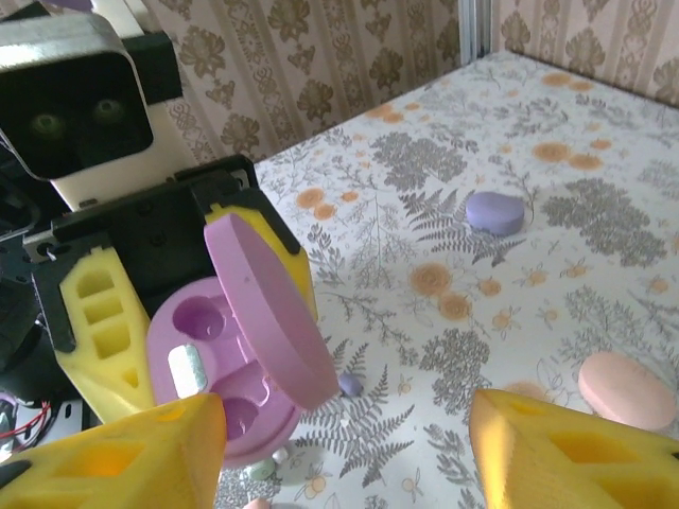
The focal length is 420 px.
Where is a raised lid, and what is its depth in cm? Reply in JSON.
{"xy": [271, 313], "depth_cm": 9.9}
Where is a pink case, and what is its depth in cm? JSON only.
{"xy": [626, 389], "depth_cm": 27.8}
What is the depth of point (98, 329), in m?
0.125
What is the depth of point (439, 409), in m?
0.325
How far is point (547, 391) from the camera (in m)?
0.314
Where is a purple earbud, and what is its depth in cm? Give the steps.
Location: (349, 384)
Edges: (343, 372), (355, 396)
Span in the image = √((355 - 343)² + (396 - 372)²) = 27 px
True span ≈ 2.2 cm
Distance = focal length · true span / span in the image = 420 · 2.2 / 27 = 34.2 cm
